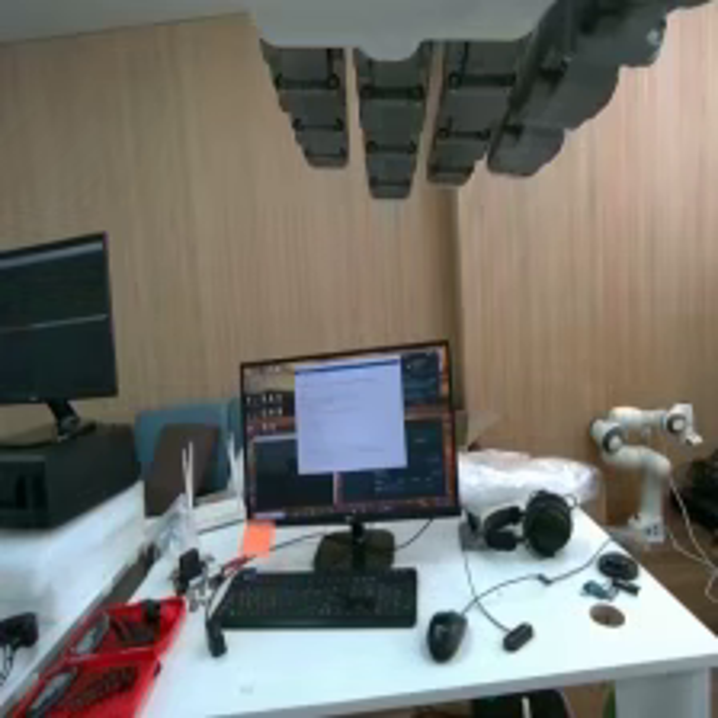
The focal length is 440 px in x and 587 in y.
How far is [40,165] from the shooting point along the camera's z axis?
103.62 inches

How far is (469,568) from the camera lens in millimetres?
995

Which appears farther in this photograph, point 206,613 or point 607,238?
point 607,238

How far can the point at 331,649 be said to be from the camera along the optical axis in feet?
2.695

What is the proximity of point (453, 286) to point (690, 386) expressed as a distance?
1486 mm

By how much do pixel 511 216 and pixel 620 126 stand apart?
0.745 meters

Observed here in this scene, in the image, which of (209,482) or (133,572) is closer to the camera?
(133,572)

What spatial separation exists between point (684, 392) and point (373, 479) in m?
2.450

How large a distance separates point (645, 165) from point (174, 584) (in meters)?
2.831

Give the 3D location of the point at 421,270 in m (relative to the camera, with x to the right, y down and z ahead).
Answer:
(0.352, -0.398, 2.679)

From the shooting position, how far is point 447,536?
113.2cm

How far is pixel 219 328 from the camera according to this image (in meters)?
2.690

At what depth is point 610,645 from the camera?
75.2 cm

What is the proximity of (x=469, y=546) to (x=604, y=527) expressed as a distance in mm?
1897

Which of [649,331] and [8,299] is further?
[649,331]

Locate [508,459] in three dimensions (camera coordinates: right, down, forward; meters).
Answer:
(0.403, 0.215, 1.223)

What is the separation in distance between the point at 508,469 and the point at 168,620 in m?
0.840

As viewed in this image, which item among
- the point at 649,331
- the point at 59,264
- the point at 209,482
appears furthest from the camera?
the point at 649,331

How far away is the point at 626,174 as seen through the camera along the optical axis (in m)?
2.502

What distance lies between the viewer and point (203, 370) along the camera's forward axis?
270.0 centimetres

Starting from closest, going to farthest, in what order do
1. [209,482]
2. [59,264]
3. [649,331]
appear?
[59,264] → [209,482] → [649,331]

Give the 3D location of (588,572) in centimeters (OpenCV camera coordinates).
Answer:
(48.1, 34.7, 93.4)

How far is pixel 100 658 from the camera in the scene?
0.824m
